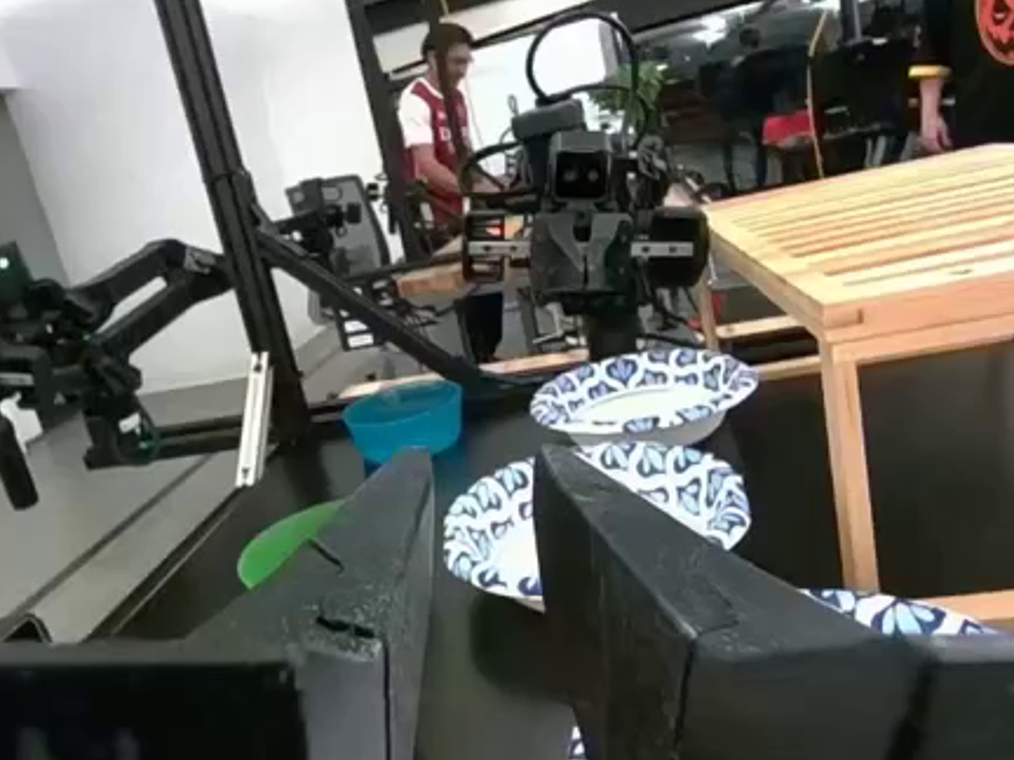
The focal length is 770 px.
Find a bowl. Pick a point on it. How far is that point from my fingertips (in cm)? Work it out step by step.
Where the fingertips would meet: at (498, 490), depth ≈ 10.9 cm
Bowl: at (407, 418), depth ≈ 72.1 cm
Ahead = object depth - fingertip depth = 72.1 - 10.9 = 61.2 cm
Right of the fingertips ≈ -2.6 cm
Down from the fingertips ≈ 3.7 cm
Total distance = √(ahead² + right² + down²) = √(61.2² + (-2.6)² + 3.7²) = 61.4 cm
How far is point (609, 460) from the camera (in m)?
0.529
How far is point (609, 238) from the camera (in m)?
0.555
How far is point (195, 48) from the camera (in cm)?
74.7
